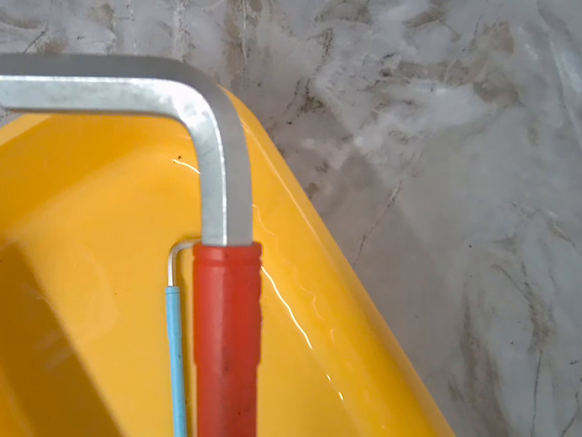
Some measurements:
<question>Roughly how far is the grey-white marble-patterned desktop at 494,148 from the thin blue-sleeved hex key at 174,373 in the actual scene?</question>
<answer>20.5 centimetres.</answer>
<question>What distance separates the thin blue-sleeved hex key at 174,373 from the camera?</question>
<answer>20.0 centimetres.</answer>
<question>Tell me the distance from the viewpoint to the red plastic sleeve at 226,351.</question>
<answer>7.5 centimetres.</answer>
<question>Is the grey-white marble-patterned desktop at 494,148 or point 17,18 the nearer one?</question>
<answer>Point 17,18.</answer>
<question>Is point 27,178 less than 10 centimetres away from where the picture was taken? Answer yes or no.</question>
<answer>No.</answer>
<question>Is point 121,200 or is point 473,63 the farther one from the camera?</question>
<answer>Point 473,63.</answer>
